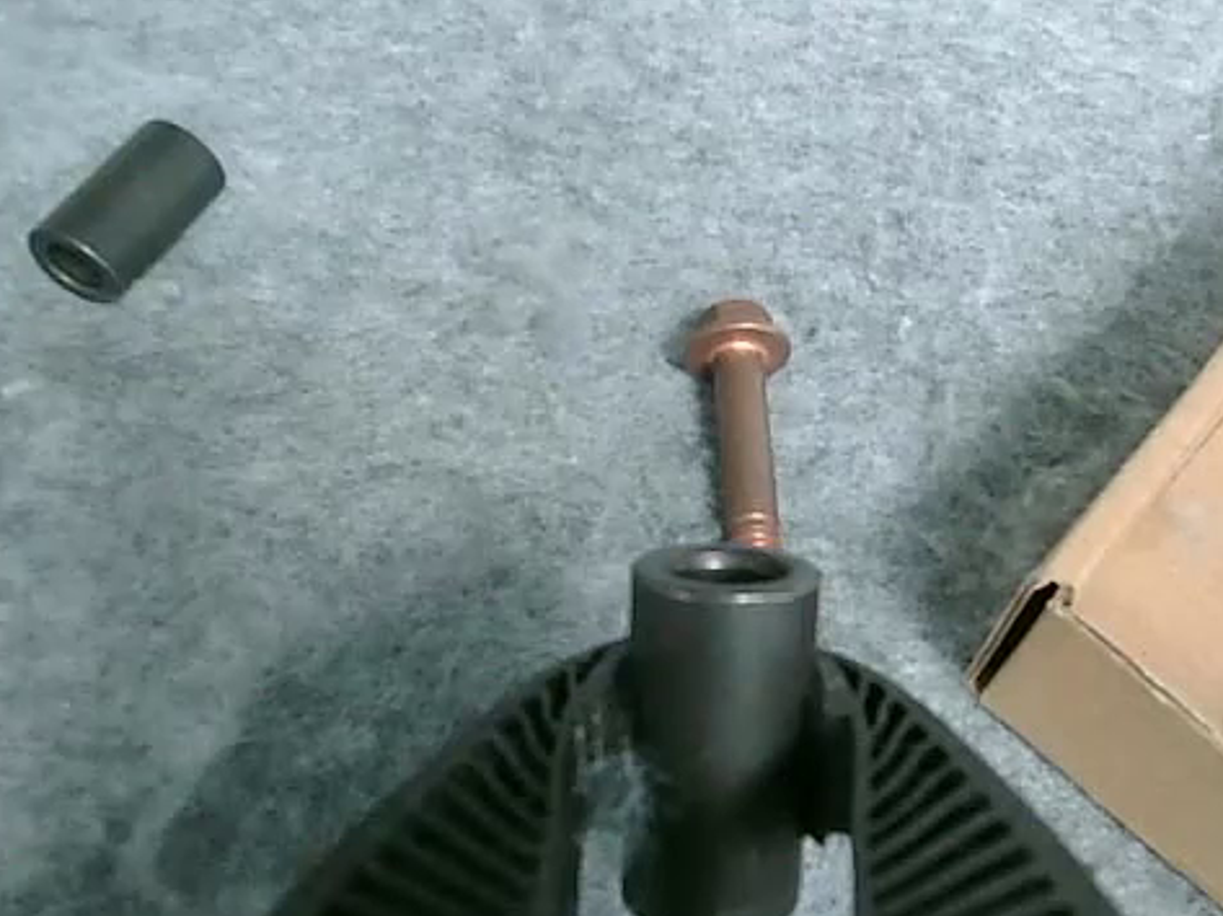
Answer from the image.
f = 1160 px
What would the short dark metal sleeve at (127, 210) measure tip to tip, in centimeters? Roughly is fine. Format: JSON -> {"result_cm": 4}
